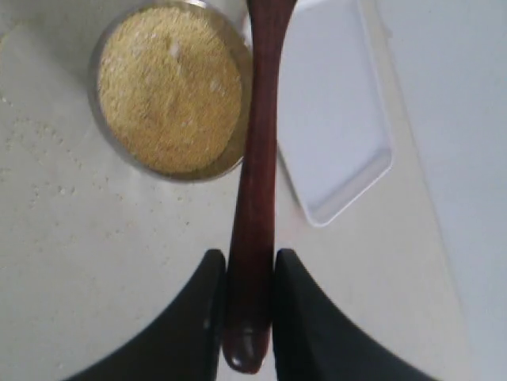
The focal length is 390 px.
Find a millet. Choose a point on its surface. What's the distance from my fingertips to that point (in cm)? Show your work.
Where the fingertips would meet: pixel (250, 277), depth ≈ 12.0 cm
Millet: pixel (169, 86), depth ≈ 30.4 cm
Ahead = object depth − fingertip depth = 30.4 − 12.0 = 18.4 cm
Right of the fingertips ≈ -6.3 cm
Down from the fingertips ≈ -9.9 cm
Straight-line distance = √(ahead² + right² + down²) = √(18.4² + (-6.3)² + (-9.9)²) = 21.8 cm
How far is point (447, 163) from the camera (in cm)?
58.5
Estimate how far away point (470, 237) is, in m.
0.632
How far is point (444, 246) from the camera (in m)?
0.684
